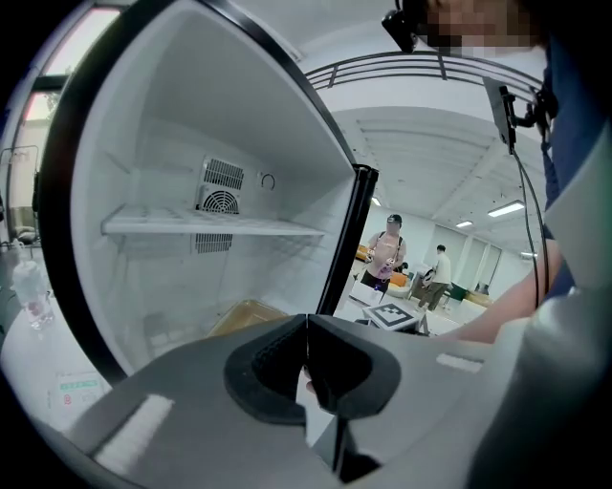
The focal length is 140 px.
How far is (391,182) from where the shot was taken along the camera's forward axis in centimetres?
339.6

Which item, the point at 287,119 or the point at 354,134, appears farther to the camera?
the point at 354,134

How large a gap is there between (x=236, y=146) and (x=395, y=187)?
14.866 ft

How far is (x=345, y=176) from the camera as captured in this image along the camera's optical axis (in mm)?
312

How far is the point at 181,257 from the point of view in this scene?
0.236 meters

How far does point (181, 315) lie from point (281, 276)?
0.282 metres

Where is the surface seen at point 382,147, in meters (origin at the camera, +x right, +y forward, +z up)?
(1.364, 2.092, 1.696)

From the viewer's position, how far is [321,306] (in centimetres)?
38.3

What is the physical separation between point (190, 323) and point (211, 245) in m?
0.202

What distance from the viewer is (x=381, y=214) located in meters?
4.708

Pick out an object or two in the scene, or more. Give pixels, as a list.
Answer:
- wire shelf [207,225]
- container [243,316]

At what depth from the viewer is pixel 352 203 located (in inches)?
13.06

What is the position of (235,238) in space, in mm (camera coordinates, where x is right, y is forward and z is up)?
(-175, 341, 13)

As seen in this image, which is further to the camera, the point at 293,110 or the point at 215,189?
the point at 215,189

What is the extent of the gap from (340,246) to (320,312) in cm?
19.8

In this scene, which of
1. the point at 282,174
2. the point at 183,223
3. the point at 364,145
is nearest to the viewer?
the point at 183,223

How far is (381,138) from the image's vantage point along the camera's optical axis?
185.6cm

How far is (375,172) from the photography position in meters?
0.303
